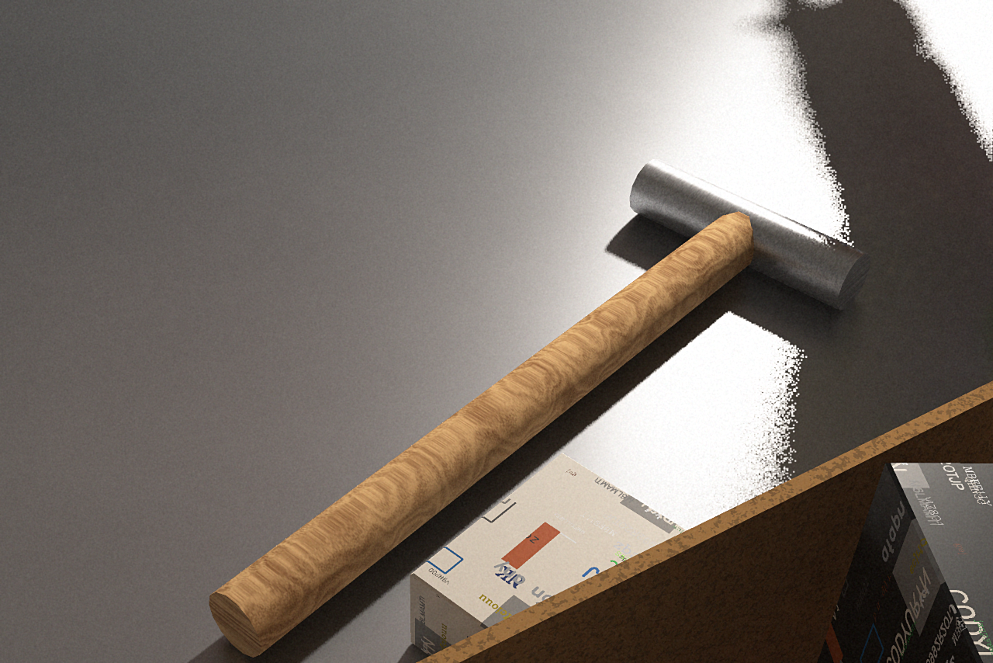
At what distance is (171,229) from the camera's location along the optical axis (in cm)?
63.4

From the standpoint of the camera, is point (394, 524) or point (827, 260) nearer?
point (394, 524)

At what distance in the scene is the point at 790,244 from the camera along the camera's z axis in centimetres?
59.9

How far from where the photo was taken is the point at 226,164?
0.68 meters

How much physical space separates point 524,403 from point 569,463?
0.152ft

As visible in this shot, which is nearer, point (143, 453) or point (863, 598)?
point (863, 598)

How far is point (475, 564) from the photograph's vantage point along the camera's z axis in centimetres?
43.8

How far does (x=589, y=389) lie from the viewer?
542 millimetres

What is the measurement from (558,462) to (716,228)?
17.3 cm

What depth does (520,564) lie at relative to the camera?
17.27 inches

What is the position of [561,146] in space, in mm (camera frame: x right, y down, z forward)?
(33, -93, 701)

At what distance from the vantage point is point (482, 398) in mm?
514

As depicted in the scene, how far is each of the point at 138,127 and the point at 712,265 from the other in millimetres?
304

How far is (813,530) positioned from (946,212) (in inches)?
13.72

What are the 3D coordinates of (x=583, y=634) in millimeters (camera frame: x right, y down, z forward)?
(21, 71, 326)

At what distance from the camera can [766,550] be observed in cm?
35.4

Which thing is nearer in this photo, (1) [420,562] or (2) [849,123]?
(1) [420,562]

